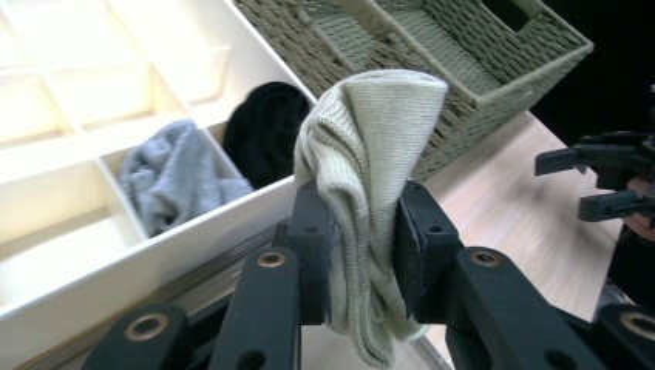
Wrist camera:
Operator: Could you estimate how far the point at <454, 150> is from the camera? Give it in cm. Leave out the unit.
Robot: 30.0
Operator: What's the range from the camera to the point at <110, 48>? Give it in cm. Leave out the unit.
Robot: 25.3
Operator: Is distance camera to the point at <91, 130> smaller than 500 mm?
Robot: yes
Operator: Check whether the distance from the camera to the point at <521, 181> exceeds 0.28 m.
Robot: yes
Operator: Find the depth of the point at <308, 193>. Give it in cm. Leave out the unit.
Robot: 9.5
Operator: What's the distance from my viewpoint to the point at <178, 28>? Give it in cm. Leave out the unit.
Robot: 27.2
